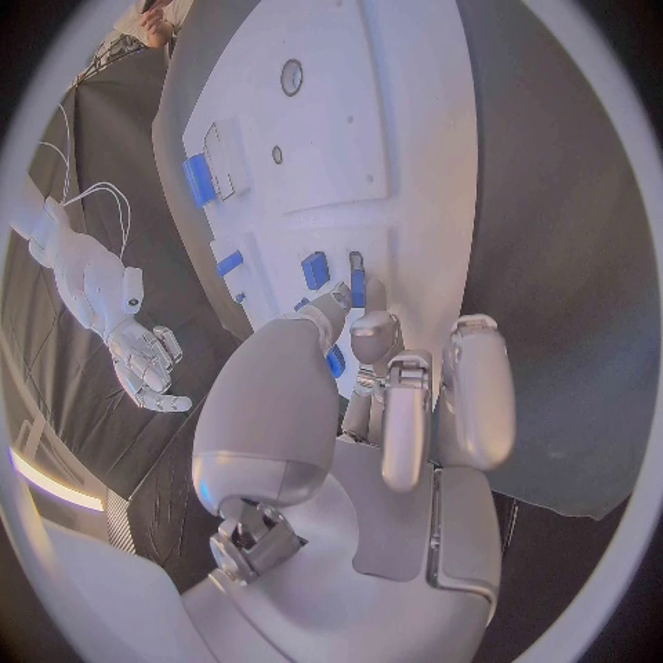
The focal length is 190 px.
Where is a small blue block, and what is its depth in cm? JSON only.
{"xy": [316, 272], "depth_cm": 15.0}
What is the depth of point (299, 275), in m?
0.199
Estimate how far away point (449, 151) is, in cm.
6.8
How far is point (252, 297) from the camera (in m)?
0.285
